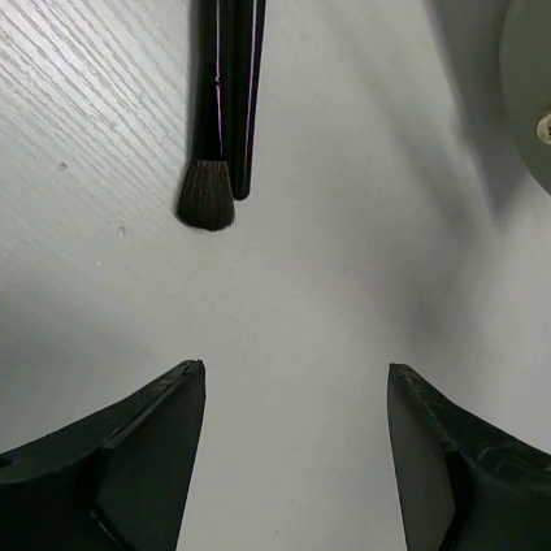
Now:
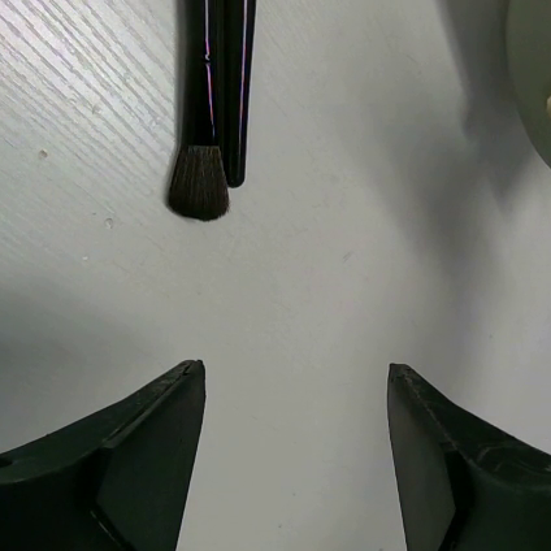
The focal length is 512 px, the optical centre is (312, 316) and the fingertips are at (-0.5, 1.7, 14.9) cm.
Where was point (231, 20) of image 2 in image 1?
[241, 45]
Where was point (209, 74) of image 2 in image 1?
[219, 94]
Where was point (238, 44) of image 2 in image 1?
[246, 68]
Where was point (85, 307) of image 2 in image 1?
[95, 311]
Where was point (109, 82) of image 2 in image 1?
[126, 101]
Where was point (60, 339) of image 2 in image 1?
[70, 342]
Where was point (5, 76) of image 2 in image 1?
[32, 94]
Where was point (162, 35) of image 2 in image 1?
[176, 59]
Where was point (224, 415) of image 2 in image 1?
[223, 419]
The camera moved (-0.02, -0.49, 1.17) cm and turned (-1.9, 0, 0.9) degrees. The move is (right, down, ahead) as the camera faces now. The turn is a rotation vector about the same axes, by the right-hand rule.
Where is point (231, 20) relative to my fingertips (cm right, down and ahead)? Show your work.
Match in image 1: (241, 45)
Lens distortion: small
Corrected for the turn = (241, 45) rotated by (1.9, 0, -0.9) degrees = (235, 24)
Parallax in x = 235 − 231 = 4 px, too small to triangulate
Depth ≈ 20.3 cm
Right of the camera ≈ -3.2 cm
Down from the camera ≈ -11.9 cm
From the fingertips = (right, down, depth) − fingertips = (-3.2, -11.9, 20.3) − (-0.5, 1.7, 14.9) = (-2.7, -13.6, 5.4) cm
Is that point where the fingertips would close? no
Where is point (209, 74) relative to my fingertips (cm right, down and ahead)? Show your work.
Match in image 1: (219, 94)
Lens distortion: small
Corrected for the turn = (219, 94) rotated by (1.9, 0, -0.9) degrees = (214, 75)
Parallax in x = 214 − 209 = 5 px, too small to triangulate
Depth ≈ 20.5 cm
Right of the camera = (x − centre x) × depth / focal length = (209 − 312) × 20.5 / 512 = -4.1 cm
Down from the camera = (y − centre y) × depth / focal length = (74 − 316) × 20.5 / 512 = -9.7 cm
From the fingertips = (right, down, depth) − fingertips = (-4.1, -9.7, 20.5) − (-0.5, 1.7, 14.9) = (-3.6, -11.4, 5.6) cm
Is that point where the fingertips would close? no
